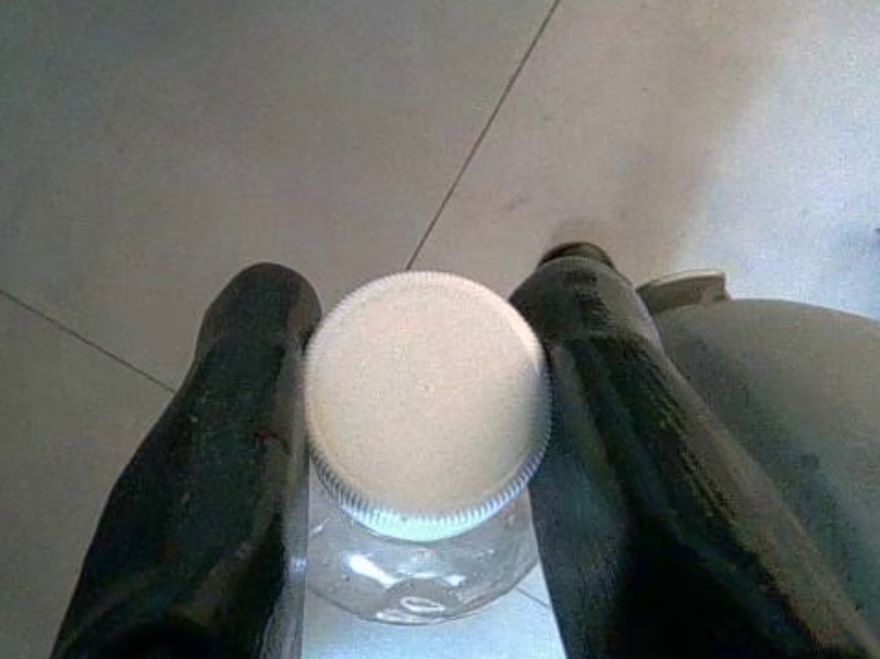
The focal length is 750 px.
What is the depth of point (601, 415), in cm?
7.0
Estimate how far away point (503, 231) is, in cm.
61.0
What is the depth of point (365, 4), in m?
0.599
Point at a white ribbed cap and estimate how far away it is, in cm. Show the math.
Pixel: (424, 369)
Edges: (427, 273), (427, 540)
Apparent size = 540 - 273 = 267 px
True size: about 2.9 cm
Depth = focal length * true size / apparent size = 750 * 2.9 / 267 = 8.1 cm
